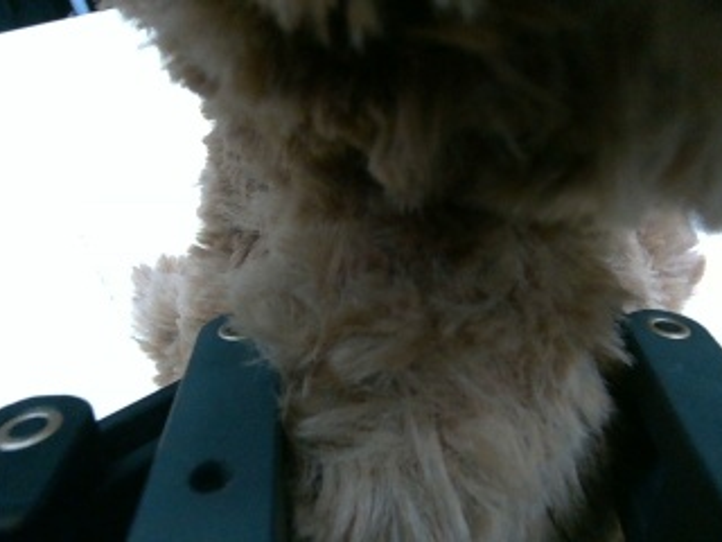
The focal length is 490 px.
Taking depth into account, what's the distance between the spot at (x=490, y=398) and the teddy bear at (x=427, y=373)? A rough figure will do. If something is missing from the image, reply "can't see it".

Roughly 9 millimetres.

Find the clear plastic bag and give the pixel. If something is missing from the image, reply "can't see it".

can't see it

